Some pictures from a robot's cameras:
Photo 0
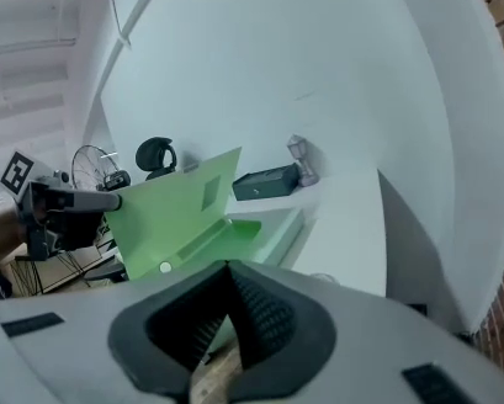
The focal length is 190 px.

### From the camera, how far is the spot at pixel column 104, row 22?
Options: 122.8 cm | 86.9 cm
86.9 cm

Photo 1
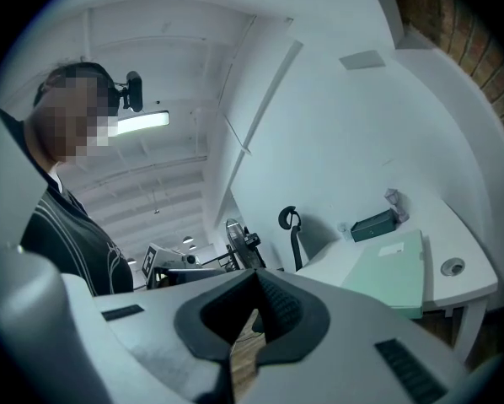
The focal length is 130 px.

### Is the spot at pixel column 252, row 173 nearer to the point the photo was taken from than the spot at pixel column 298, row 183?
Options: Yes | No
No

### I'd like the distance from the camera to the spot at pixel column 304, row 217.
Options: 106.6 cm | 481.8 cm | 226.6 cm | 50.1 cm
106.6 cm

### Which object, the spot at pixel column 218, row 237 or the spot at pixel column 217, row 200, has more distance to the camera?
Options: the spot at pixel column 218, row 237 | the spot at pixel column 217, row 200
the spot at pixel column 218, row 237

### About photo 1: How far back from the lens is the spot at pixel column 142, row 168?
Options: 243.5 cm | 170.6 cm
243.5 cm

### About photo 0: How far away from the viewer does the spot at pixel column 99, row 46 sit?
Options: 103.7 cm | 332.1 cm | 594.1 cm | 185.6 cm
103.7 cm

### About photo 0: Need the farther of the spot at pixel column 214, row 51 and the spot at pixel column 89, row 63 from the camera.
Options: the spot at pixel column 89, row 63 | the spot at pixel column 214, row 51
the spot at pixel column 89, row 63

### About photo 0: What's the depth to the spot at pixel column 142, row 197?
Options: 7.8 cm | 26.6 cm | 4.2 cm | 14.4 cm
26.6 cm

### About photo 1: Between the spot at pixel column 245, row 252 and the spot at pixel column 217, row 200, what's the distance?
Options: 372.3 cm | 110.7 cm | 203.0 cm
203.0 cm

